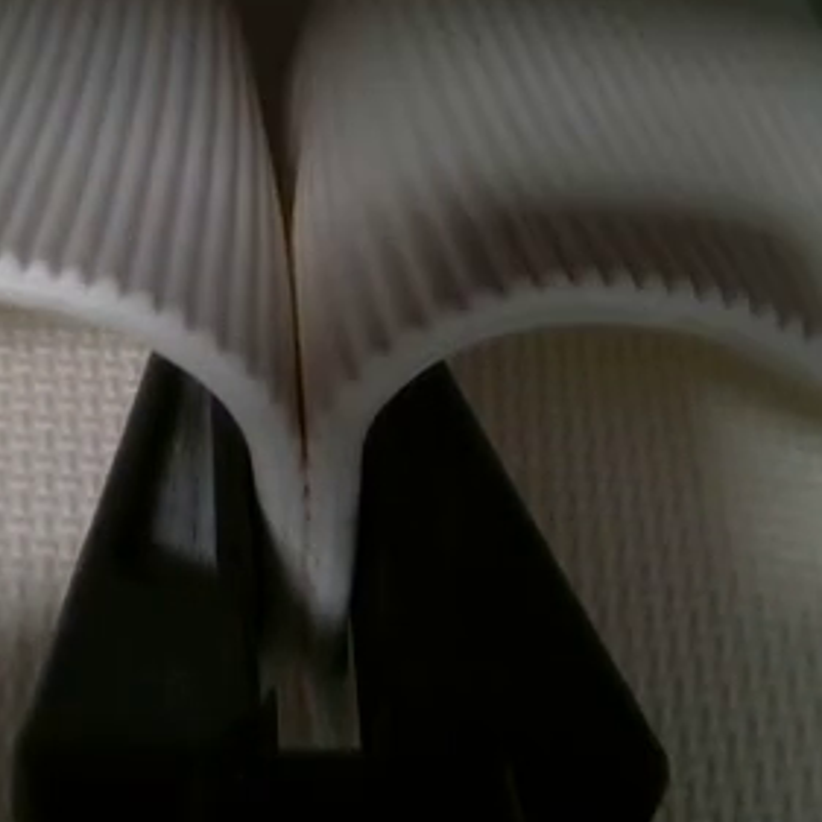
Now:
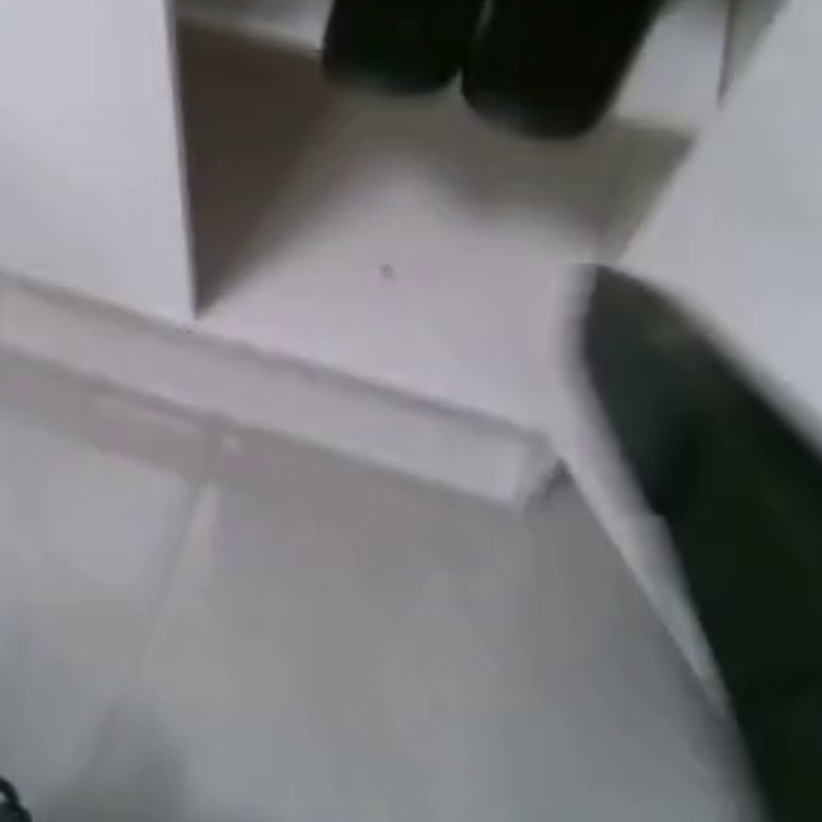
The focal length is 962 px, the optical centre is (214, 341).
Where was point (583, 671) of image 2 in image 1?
out of view
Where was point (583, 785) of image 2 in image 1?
out of view
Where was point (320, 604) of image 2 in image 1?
out of view
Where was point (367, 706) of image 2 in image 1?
out of view
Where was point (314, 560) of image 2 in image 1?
out of view
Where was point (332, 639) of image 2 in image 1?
out of view
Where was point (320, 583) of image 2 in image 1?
out of view
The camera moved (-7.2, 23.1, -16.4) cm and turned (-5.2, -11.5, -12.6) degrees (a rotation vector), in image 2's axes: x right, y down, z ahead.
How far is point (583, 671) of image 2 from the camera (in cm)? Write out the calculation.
Match in image 1: out of view, so can't triangulate
Depth ≈ 66.6 cm
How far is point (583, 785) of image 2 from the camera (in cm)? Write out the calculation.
Match in image 1: out of view, so can't triangulate
Depth ≈ 63.2 cm
